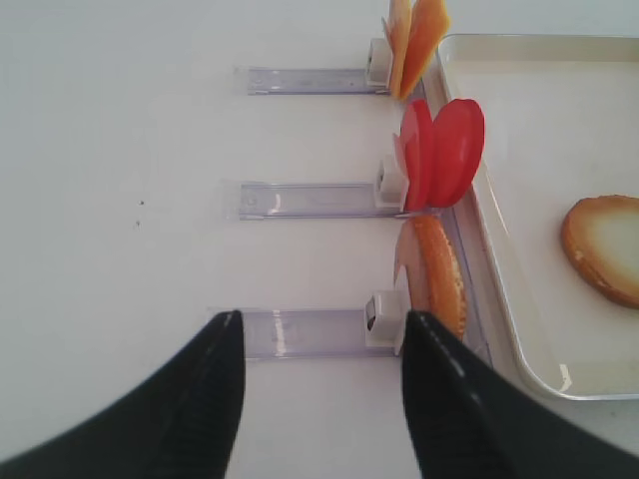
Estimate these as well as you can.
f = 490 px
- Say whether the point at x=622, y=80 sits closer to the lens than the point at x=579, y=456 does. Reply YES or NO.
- NO
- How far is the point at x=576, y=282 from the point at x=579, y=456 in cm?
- 33.2 cm
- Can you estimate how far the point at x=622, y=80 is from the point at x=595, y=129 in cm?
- 8.1 cm
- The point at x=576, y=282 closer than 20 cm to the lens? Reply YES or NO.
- NO
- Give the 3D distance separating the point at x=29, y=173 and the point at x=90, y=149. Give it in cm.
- 5.4 cm
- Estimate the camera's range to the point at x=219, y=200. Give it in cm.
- 41.3 cm
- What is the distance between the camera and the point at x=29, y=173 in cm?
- 43.7 cm
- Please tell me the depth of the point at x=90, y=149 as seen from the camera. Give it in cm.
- 45.1 cm
